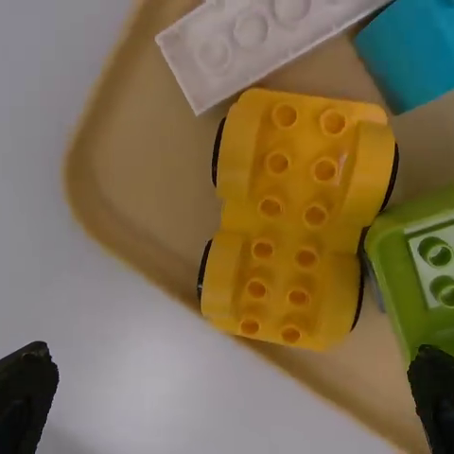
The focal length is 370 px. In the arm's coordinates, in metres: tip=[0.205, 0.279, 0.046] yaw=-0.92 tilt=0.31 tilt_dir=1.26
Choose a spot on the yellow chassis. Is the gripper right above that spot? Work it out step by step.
Yellow chassis: at (292, 222)
Spot straight below the gripper: (253, 295)
Gap right in the picture ≈ 0.014 m
Gap up in the picture ≈ 0.028 m
Picture right, in the arm's axes = (cos(yaw), sin(yaw)) = (cos(-0.92), sin(-0.92)) = (0.606, -0.796)
Picture up, in the arm's axes = (-sin(yaw), cos(yaw)) = (0.796, 0.606)
Move = gap right × picture right + gap up × picture up = 0.014 × (0.606, -0.796) + 0.028 × (0.796, 0.606) = (0.031, 0.006) m
Target = tip + move = (0.205, 0.279) + (0.031, 0.006) = (0.236, 0.285) m
Distance to move = √(0.031² + 0.006²) = 0.032 m
Lined up (within 0.02 m)? 0.032 ≥ 0.02, so no
